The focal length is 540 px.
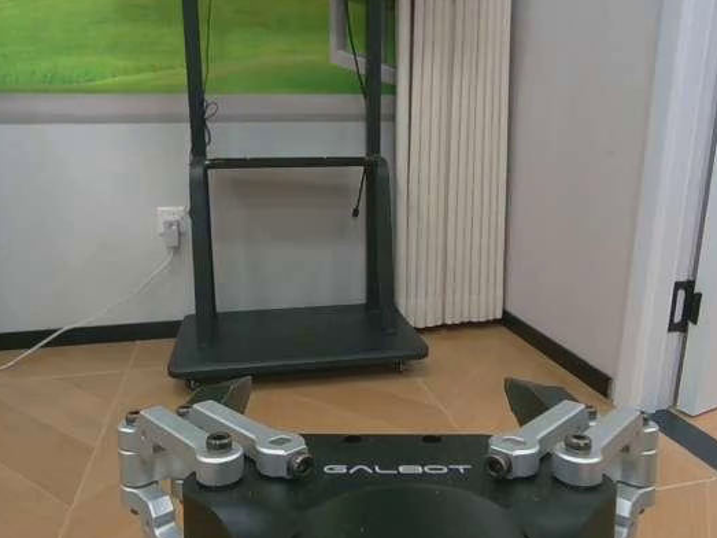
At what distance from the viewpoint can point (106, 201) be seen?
161.0 cm

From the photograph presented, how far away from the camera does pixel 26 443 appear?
3.805ft

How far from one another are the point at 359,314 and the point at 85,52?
3.670 ft

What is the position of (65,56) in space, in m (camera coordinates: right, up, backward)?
(-0.832, 0.601, -1.483)

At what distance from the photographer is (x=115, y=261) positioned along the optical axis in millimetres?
1663

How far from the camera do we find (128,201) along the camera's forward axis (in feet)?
5.33

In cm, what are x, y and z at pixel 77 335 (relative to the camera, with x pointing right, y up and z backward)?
(-89.9, -21.3, -168.6)

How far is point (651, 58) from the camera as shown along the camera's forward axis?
116.2 cm

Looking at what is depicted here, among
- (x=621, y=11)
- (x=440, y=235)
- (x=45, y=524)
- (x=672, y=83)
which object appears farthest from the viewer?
(x=440, y=235)

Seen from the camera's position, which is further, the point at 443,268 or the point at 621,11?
the point at 443,268

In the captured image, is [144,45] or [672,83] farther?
[144,45]

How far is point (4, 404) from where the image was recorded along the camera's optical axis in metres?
1.32

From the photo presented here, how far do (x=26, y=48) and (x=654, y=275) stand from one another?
5.675 ft

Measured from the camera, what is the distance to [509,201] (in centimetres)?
177.4

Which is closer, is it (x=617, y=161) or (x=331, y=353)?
(x=617, y=161)

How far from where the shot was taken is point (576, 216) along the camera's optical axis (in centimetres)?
145.9

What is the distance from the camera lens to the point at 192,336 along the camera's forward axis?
153.6 centimetres

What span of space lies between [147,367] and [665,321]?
4.511 ft

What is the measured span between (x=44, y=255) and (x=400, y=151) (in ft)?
3.74

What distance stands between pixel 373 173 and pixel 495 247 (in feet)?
1.73

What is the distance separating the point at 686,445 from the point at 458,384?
536 millimetres

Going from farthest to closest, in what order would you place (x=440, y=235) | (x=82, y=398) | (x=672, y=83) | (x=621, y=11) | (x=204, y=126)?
(x=440, y=235)
(x=204, y=126)
(x=82, y=398)
(x=621, y=11)
(x=672, y=83)

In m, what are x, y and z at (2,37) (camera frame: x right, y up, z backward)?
(-0.981, 0.637, -1.435)
